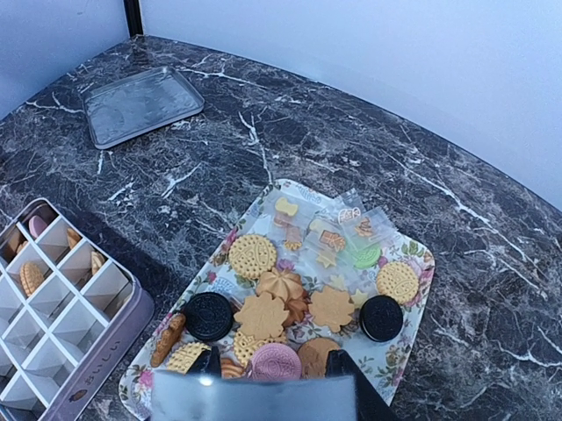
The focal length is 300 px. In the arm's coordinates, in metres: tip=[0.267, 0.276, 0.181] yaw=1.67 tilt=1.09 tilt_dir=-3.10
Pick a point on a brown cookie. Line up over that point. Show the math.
Brown cookie: pixel (330, 307)
Spot straight below the gripper: (255, 389)
Offset right in the picture ≈ 0.067 m
Offset up in the picture ≈ 0.074 m
Picture right, in the arm's axes = (cos(yaw), sin(yaw)) = (cos(1.67), sin(1.67)) = (-0.099, 0.995)
Picture up, in the arm's axes = (-sin(yaw), cos(yaw)) = (-0.995, -0.099)
Move = offset right * picture right + offset up * picture up = 0.067 * (-0.099, 0.995) + 0.074 * (-0.995, -0.099) = (-0.080, 0.059) m
Target = tip + move = (0.267, 0.276) + (-0.080, 0.059) = (0.187, 0.335) m
Length of the move = sqrt((-0.080)^2 + 0.059^2) = 0.099 m
Lined up before moving (within 0.02 m)? 0.099 >= 0.02, so no
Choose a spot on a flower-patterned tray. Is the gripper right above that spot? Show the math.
Flower-patterned tray: pixel (381, 361)
Spot straight below the gripper: (255, 389)
Offset right in the picture ≈ 0.118 m
Offset up in the picture ≈ 0.020 m
Picture right, in the arm's axes = (cos(yaw), sin(yaw)) = (cos(1.67), sin(1.67)) = (-0.099, 0.995)
Picture up, in the arm's axes = (-sin(yaw), cos(yaw)) = (-0.995, -0.099)
Move = offset right * picture right + offset up * picture up = 0.118 * (-0.099, 0.995) + 0.020 * (-0.995, -0.099) = (-0.032, 0.115) m
Target = tip + move = (0.267, 0.276) + (-0.032, 0.115) = (0.235, 0.391) m
Length of the move = sqrt((-0.032)^2 + 0.115^2) = 0.119 m
Lined up (within 0.02 m)? 0.119 >= 0.02, so no
